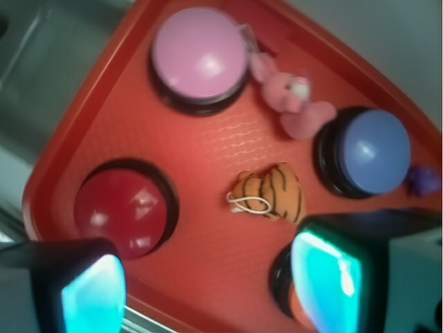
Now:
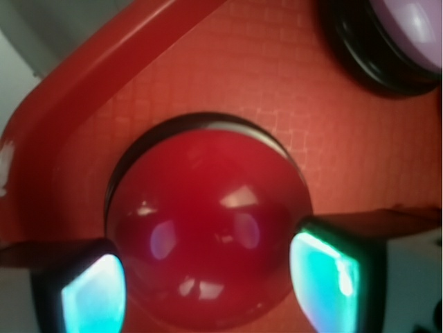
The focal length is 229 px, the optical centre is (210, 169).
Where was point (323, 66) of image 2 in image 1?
[173, 114]
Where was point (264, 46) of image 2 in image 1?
[138, 116]
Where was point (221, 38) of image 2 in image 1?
[115, 119]
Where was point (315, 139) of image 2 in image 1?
[179, 153]
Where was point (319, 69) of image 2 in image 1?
[171, 117]
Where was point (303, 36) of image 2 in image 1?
[157, 103]
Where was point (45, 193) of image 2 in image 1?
[54, 219]
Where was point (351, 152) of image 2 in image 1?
[203, 154]
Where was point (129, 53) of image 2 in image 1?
[72, 144]
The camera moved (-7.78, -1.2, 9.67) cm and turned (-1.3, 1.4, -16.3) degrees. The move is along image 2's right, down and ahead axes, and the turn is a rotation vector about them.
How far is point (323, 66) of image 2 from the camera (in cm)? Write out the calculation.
Same point in image 1: (173, 114)
Lens distortion: small
Corrected for the turn = (173, 114) rotated by (1.3, -1.4, 16.3) degrees = (185, 99)
Disparity in x = 185 - 323 = -138 px
Pixels from centre = 185 - 210 = -25 px
Depth = (focal length * move right - pixels from centre * move ahead) / disparity = (229 * (-7.78) - (-25) * 9.67) / (-138) = (-1781.62 - (-241.75)) / (-138) = -1539.87 / (-138) = 11.2 cm
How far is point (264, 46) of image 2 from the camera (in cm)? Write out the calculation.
Same point in image 1: (138, 116)
Lens distortion: small
Corrected for the turn = (138, 116) rotated by (1.3, -1.4, 16.3) degrees = (150, 91)
Disparity in x = 150 - 264 = -114 px
Pixels from centre = 150 - 210 = -60 px
Depth = (focal length * move right - pixels from centre * move ahead) / disparity = (229 * (-7.78) - (-60) * 9.67) / (-114) = (-1781.62 - (-580.2)) / (-114) = -1201.42 / (-114) = 10.5 cm
